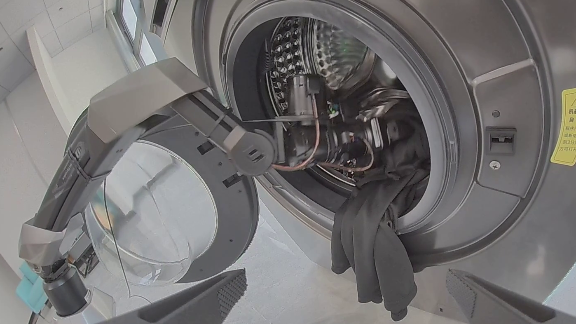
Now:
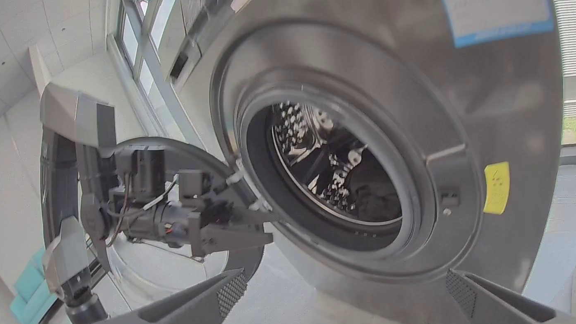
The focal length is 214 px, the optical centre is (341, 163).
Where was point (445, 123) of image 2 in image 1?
[508, 23]
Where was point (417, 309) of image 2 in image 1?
[431, 291]
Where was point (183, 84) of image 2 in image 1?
[166, 28]
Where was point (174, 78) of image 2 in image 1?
[158, 26]
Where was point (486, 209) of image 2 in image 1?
[555, 158]
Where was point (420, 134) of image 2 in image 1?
[468, 42]
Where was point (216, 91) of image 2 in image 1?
[199, 23]
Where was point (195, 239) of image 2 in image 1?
moved
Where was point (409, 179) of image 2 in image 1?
[447, 116]
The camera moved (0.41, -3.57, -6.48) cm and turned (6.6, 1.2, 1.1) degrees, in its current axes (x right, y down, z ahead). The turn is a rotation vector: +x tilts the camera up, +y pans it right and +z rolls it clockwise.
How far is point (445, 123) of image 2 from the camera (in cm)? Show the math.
In image 1: (508, 23)
Lens distortion: too large to triangulate
Depth ≈ 15.9 cm
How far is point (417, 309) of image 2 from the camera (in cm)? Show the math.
In image 1: (431, 291)
Lens distortion: too large to triangulate
Depth ≈ 37.7 cm
